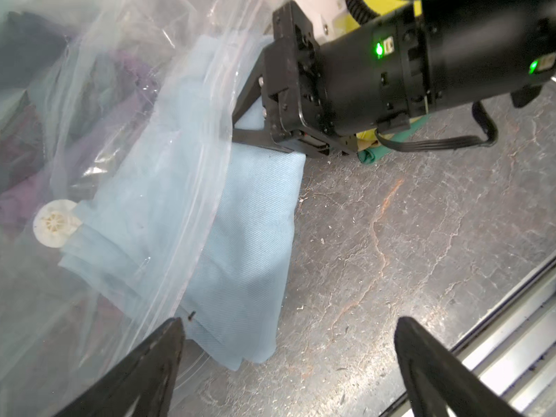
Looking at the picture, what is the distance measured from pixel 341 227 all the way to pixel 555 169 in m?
0.30

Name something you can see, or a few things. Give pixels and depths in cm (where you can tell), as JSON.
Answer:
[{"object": "small white valve", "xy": [53, 223]}, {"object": "light blue trousers", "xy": [247, 234], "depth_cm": 18.2}]

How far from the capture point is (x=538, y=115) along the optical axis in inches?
12.62

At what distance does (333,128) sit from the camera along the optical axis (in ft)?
0.47

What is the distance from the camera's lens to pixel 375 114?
0.13 metres

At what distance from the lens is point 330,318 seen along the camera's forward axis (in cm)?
25.4

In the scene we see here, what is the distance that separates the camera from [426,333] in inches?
3.20

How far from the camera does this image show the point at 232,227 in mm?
187

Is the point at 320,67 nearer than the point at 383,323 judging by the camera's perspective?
Yes

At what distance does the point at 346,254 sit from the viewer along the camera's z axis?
0.898 ft

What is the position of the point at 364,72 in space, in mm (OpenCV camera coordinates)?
(46, -67, 121)

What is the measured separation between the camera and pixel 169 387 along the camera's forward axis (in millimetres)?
90

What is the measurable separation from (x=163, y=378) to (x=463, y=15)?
0.18 meters

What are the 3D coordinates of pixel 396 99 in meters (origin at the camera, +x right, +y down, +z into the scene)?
(0.062, -0.053, 0.120)

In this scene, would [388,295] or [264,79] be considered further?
[388,295]

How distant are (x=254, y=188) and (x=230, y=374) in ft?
0.61

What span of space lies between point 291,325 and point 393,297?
0.12 m

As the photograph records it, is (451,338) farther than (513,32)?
Yes
